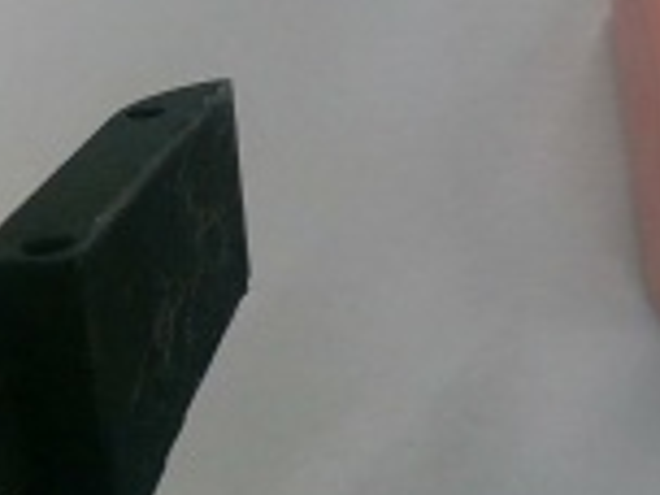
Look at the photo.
How far does the camera sit from pixel [58, 145]? Reply in plain English.
Answer: The camera is separated from pixel [58, 145] by 8.5 inches.
Please compute the straight-line distance between pixel [58, 145] and pixel [388, 119]. Reply in plain English.
Answer: The segment joining pixel [58, 145] and pixel [388, 119] has a length of 2.8 inches.
How much is the distance from pixel [293, 471] to pixel [293, 201]? Reply in plain English.
Answer: A straight line from pixel [293, 471] to pixel [293, 201] would be 2.1 inches long.
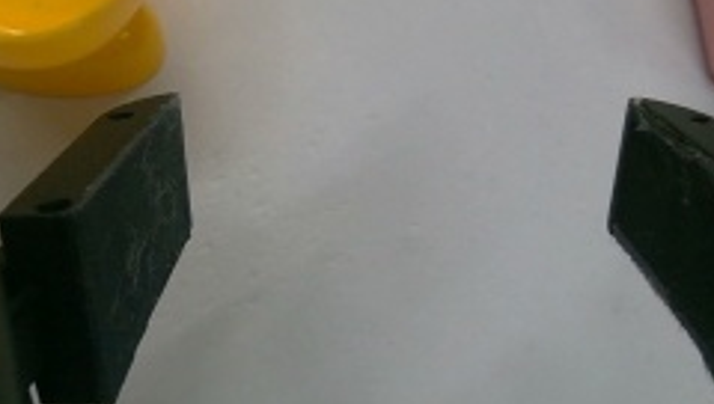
How far does the camera sit from pixel [712, 218]? Reply in plain English.
Answer: The camera is separated from pixel [712, 218] by 3.3 inches.
Please compute the straight-line distance between pixel [647, 28] and pixel [358, 105]. Reply in plain English.
Answer: The segment joining pixel [647, 28] and pixel [358, 105] has a length of 4.4 inches.
How much is the distance from pixel [712, 218] to pixel [328, 230]? Reply in plain English.
Answer: A straight line from pixel [712, 218] to pixel [328, 230] would be 3.7 inches long.
